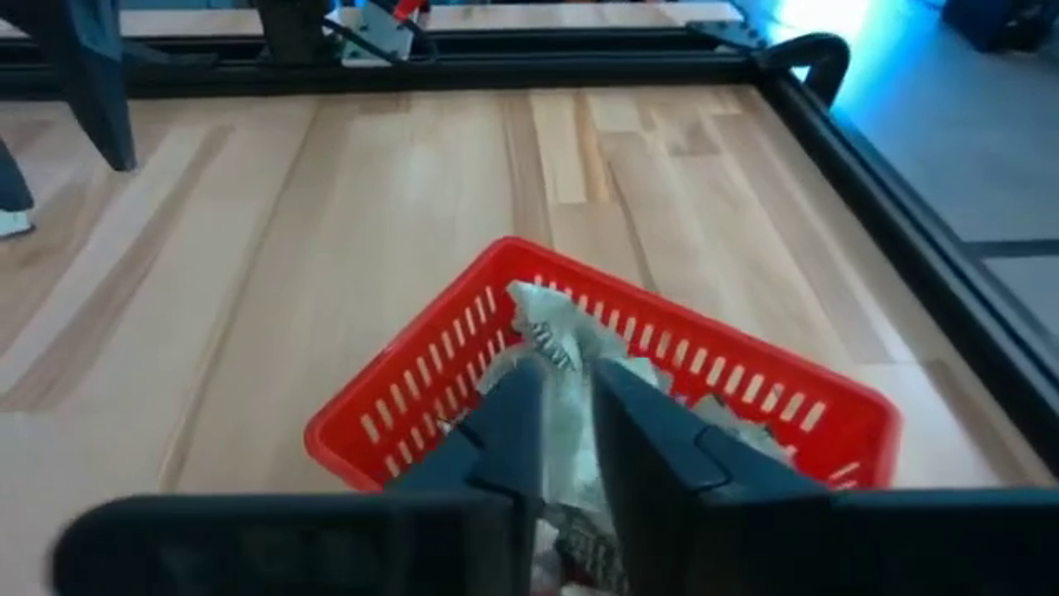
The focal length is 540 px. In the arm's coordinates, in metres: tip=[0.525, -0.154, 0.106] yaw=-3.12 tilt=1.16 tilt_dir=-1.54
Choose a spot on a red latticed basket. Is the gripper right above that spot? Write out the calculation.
Red latticed basket: pixel (727, 389)
Where the gripper would land: (566, 522)
Gap right in the image ≈ 0.068 m
Gap up in the image ≈ 0.063 m
Image right, in the arm's axes = (cos(yaw), sin(yaw)) = (cos(-3.12), sin(-3.12)) = (-1.000, -0.022)
Image up, in the arm's axes = (-sin(yaw), cos(yaw)) = (0.022, -1.000)
Move = gap right × image right + gap up × image up = 0.068 × (-1.000, -0.022) + 0.063 × (0.022, -1.000) = (-0.067, -0.064) m
New position = tip + move = (0.525, -0.154) + (-0.067, -0.064) = (0.458, -0.218) m
Distance to move = √((-0.067)² + (-0.064)²) = 0.093 m
Lined up (within 0.02 m)? 0.093 ≥ 0.02, so no
